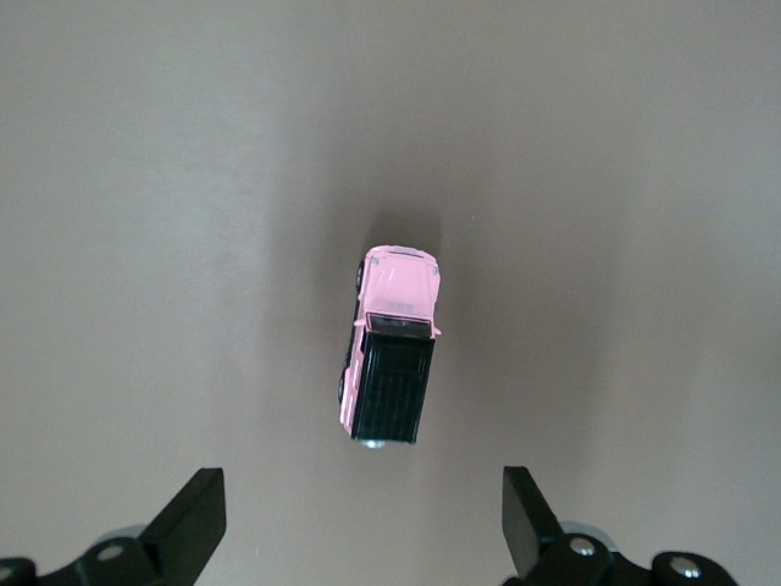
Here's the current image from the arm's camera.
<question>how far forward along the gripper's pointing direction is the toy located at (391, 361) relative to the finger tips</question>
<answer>Still 12.3 centimeters.</answer>
